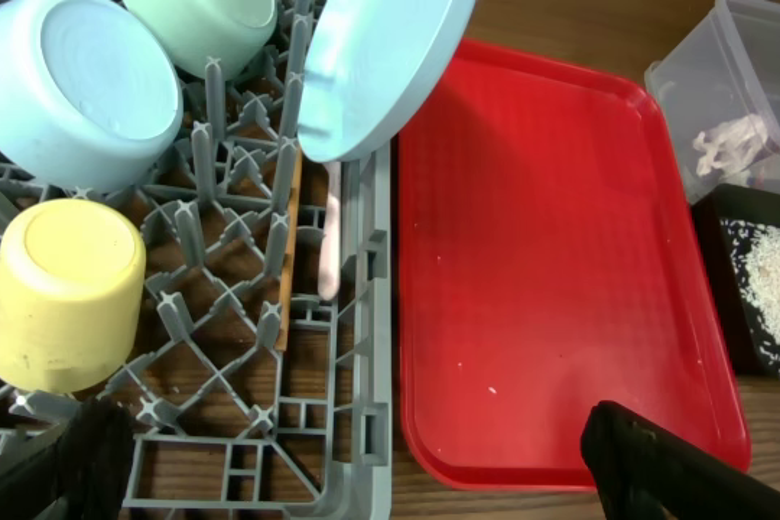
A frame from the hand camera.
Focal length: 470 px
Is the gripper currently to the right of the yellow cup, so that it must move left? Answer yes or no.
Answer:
Yes
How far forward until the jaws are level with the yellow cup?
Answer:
98 mm
